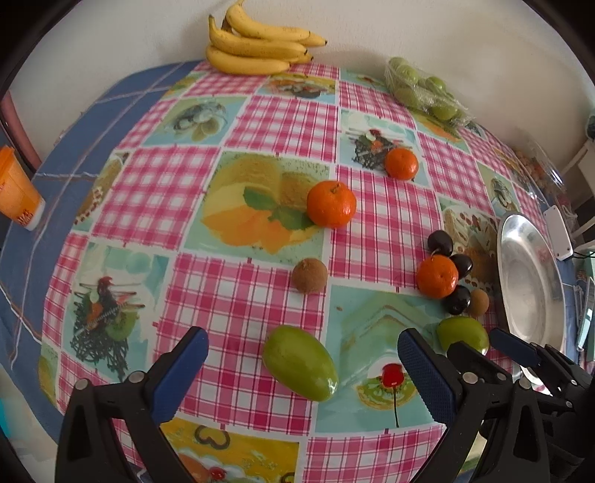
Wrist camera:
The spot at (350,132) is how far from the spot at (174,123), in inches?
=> 9 inches.
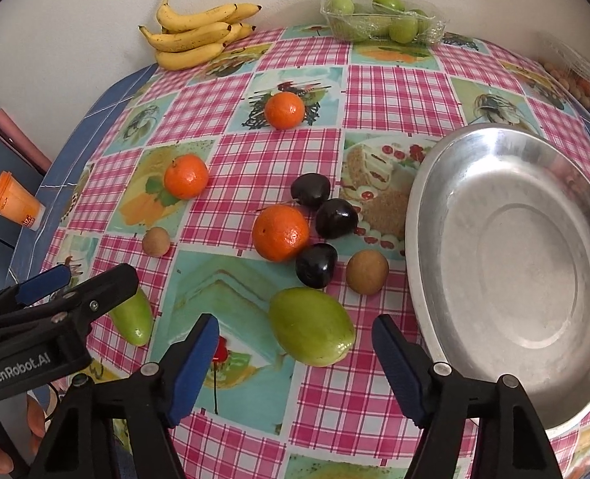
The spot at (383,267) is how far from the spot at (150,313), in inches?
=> 7 inches.
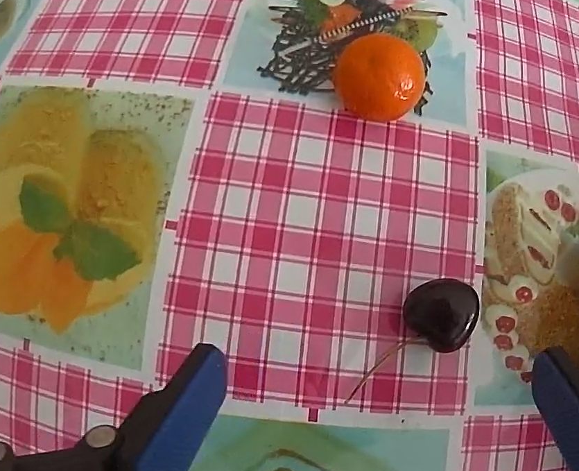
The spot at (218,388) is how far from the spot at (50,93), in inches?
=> 7 inches.
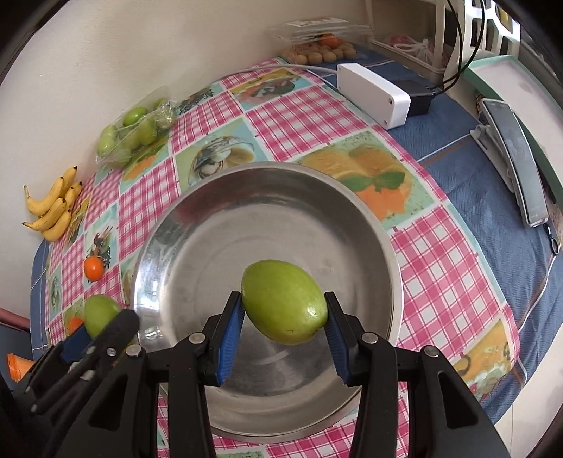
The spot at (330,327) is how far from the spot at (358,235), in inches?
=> 3 inches.
